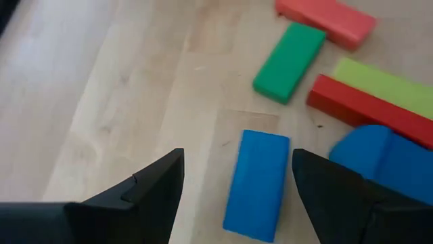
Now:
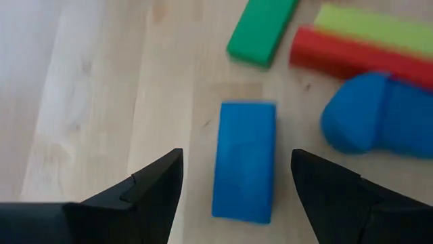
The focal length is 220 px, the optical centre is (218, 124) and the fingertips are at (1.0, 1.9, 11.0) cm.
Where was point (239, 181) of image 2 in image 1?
[251, 202]
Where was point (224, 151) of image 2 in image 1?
[240, 174]
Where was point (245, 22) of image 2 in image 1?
[271, 63]
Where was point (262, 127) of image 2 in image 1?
[276, 157]
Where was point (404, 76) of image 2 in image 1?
[406, 132]
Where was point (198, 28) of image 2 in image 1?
[228, 60]
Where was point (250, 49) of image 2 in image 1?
[273, 86]
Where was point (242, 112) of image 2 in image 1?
[261, 141]
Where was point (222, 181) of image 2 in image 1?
[236, 199]
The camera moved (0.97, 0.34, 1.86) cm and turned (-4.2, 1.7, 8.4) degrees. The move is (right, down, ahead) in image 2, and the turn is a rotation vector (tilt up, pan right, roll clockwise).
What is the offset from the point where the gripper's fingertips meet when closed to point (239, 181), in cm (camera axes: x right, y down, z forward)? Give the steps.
In image 1: (251, 202)
Lens distortion: small, but the shift is too small to rely on once the turn is undone
Depth ≈ 11.3 cm
Right of the camera = (x - centre x) * depth / focal length = (239 - 218) * 11.3 / 220 = 1.1 cm
Down from the camera = (y - centre y) * depth / focal length = (181 - 124) * 11.3 / 220 = 2.9 cm
Offset = (right, down, depth) - fingertips = (1.1, 2.9, 11.3) - (1.0, 1.9, 11.0) = (0.1, 1.0, 0.3) cm
Between the fingers? maybe
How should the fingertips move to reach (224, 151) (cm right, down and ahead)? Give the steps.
In image 1: (240, 174)
Lens distortion: small
With the camera's turn undone = (240, 174) rotated by (4.2, -1.7, -8.4) degrees = (239, 154)
Parallax in x = 239 - 224 = 15 px
Pixels from centre = 239 - 218 = 21 px
Depth = (focal length * move right - pixels from centre * move ahead) / parallax = (220 * 0.97 - 21 * 1.86) / 15 = (213.4 - 39.06) / 15 = 174.34 / 15 = 11.6 cm
Right of the camera = (x - centre x) * depth / focal length = (224 - 218) * 11.6 / 220 = 0.3 cm
Down from the camera = (y - centre y) * depth / focal length = (151 - 124) * 11.6 / 220 = 1.4 cm
Offset = (right, down, depth) - fingertips = (0.3, 1.4, 11.6) - (1.0, 1.9, 11.0) = (-0.7, -0.5, 0.6) cm
Between the fingers? maybe
